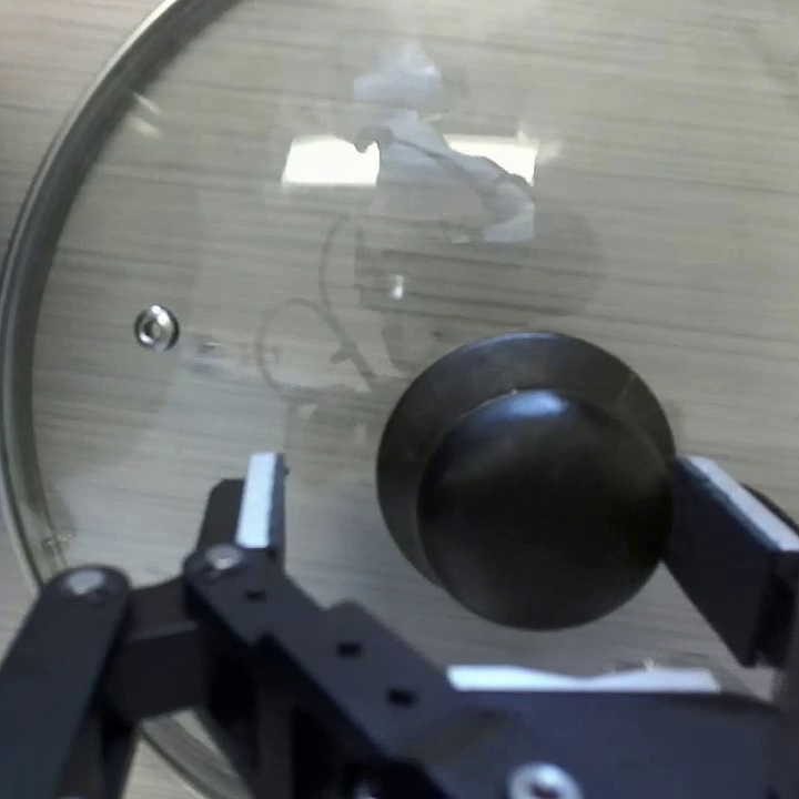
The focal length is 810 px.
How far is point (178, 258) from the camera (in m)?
0.198
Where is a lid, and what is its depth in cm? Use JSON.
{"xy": [696, 181], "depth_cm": 18.3}
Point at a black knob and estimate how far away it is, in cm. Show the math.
Position in the image: (527, 440)
Endpoints: (517, 626), (531, 333)
Size in the image = sqrt((531 - 517)^2 + (626 - 333)^2) = 293 px
True size ≈ 5.8 cm
Distance = focal length * true size / size in the image = 810 * 5.8 / 293 = 16.0 cm
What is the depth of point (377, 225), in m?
0.192
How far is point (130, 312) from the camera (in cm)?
20.2
